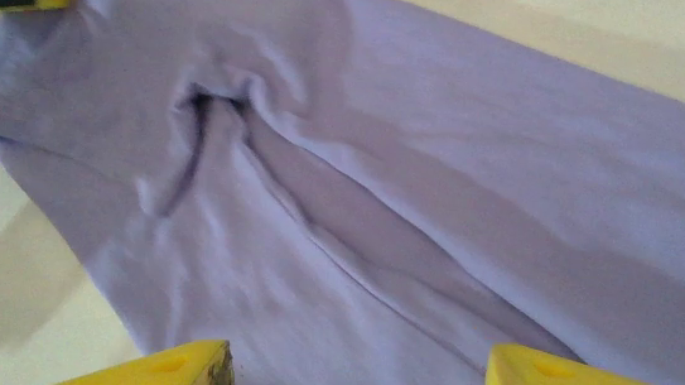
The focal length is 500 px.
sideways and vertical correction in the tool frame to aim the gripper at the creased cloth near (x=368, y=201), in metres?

right 0.005 metres / down 0.050 metres

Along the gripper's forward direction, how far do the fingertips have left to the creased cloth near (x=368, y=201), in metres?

0.159 metres

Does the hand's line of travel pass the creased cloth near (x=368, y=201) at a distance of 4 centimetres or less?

no

